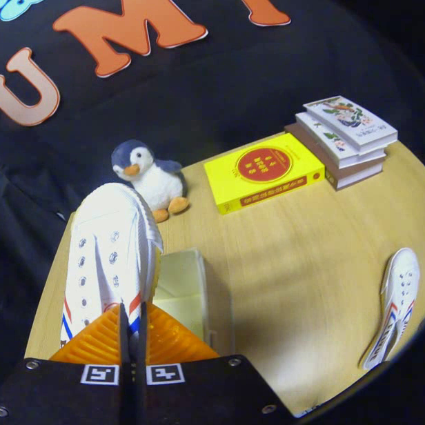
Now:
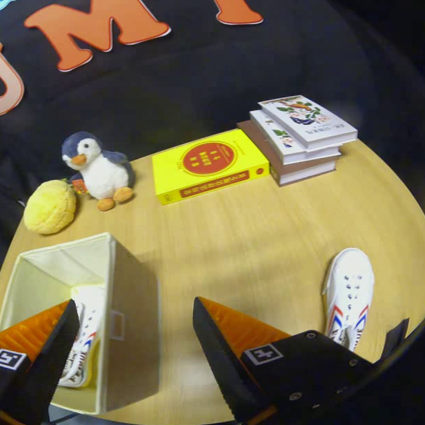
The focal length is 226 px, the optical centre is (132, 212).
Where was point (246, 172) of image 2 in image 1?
[304, 178]
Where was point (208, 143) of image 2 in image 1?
[260, 148]
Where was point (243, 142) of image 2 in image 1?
[295, 146]
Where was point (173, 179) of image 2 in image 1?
[231, 187]
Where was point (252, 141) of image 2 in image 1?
[304, 145]
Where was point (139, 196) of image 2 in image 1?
[194, 206]
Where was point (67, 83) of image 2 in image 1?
[105, 89]
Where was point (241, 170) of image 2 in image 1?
[299, 176]
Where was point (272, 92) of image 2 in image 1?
[310, 94]
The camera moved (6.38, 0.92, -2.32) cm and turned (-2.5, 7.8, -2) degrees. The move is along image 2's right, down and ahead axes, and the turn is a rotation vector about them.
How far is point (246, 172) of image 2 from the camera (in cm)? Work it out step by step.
In image 1: (304, 178)
Lens distortion: too large to triangulate
Depth: about 44.5 cm
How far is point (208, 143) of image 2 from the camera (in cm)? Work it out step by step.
In image 1: (260, 148)
Lens distortion: too large to triangulate
Depth: about 56.1 cm
